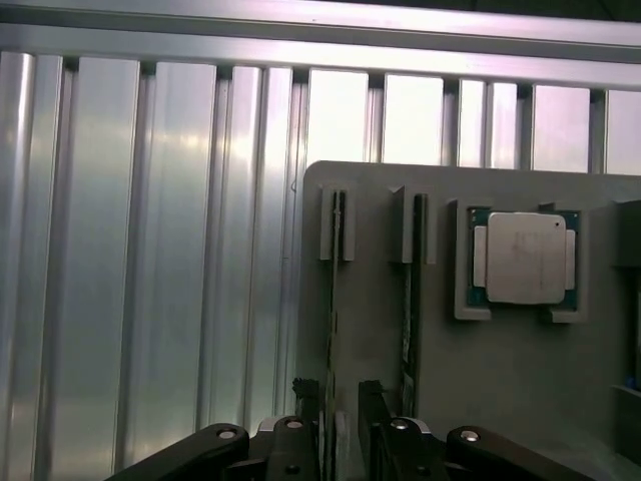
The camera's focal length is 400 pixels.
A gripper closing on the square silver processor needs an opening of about 3.8 cm.
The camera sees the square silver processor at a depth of 18.4 cm.
